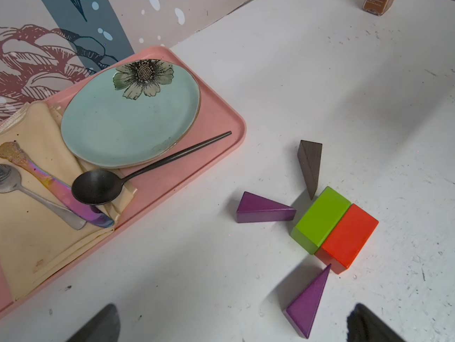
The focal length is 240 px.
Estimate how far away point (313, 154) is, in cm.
28.0
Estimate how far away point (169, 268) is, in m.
0.256
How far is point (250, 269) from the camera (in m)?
0.250
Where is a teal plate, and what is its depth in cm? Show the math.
Location: (132, 111)
Edges: (62, 137), (199, 91)
Size in the image = sqrt((199 - 62)**2 + (137 - 91)**2) = 145 px
Physical size ~ 19.7 cm
Depth = focal length * physical size / size in the image = 240 * 19.7 / 145 = 32.6 cm
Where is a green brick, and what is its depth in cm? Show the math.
Location: (316, 224)
Edges: (300, 245), (340, 195)
Size in the image = sqrt((340 - 300)**2 + (245 - 195)**2) = 64 px
Physical size ~ 6.5 cm
Depth = focal length * physical size / size in the image = 240 * 6.5 / 64 = 24.4 cm
